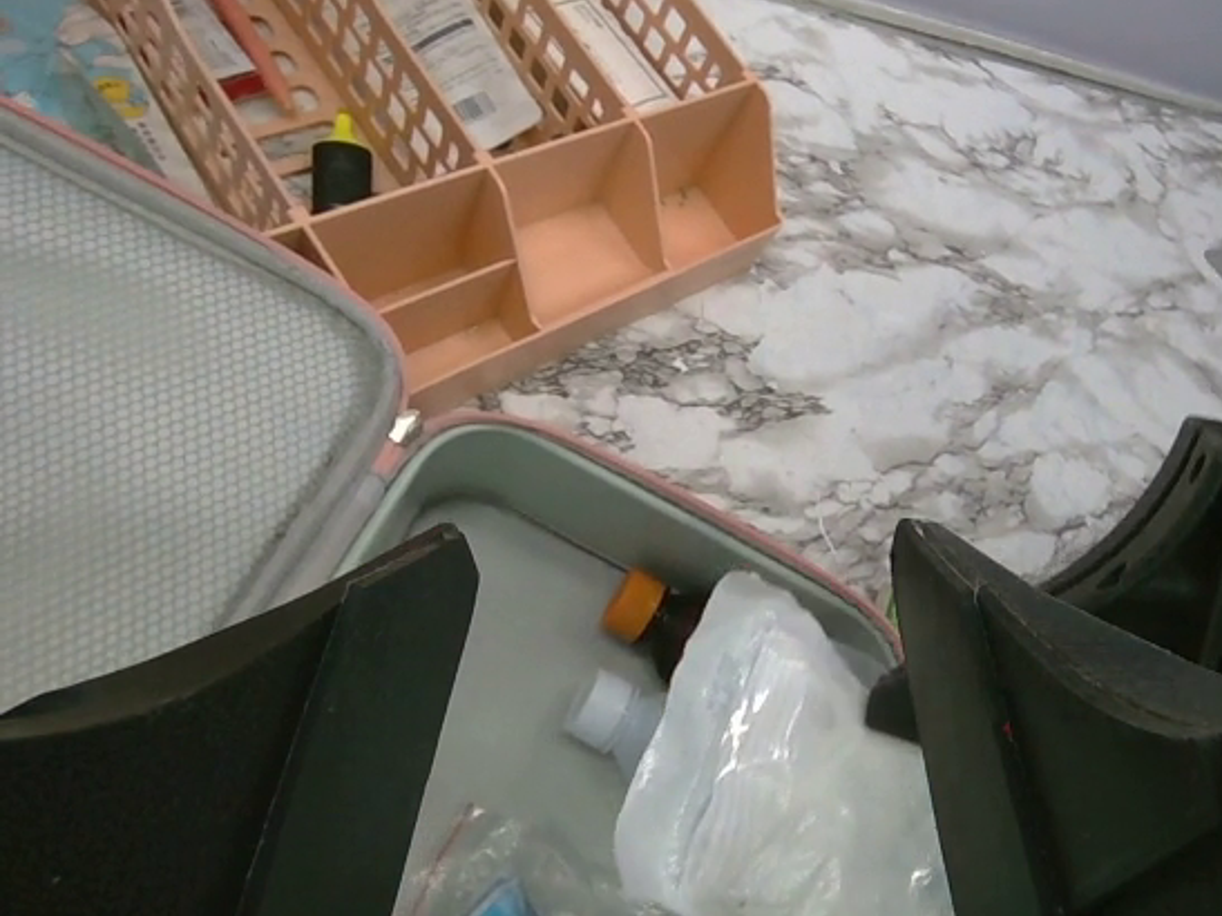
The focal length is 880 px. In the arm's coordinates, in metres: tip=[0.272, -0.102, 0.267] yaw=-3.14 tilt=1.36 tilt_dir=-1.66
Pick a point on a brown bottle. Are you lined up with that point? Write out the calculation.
Brown bottle: pixel (653, 615)
Where the gripper would land, going straight down: (467, 733)
Error right in the picture ≈ 0.067 m
Error up in the picture ≈ 0.047 m
Picture right, in the arm's axes = (cos(yaw), sin(yaw)) = (cos(-3.14), sin(-3.14)) = (-1.000, -0.002)
Picture up, in the arm's axes = (-sin(yaw), cos(yaw)) = (0.002, -1.000)
Move = error right × picture right + error up × picture up = 0.067 × (-1.000, -0.002) + 0.047 × (0.002, -1.000) = (-0.067, -0.047) m
Target = tip + move = (0.272, -0.102) + (-0.067, -0.047) = (0.205, -0.149) m
Length of the move = √((-0.067)² + (-0.047)²) = 0.082 m
Lined up (within 0.02 m)? 0.082 ≥ 0.02, so no
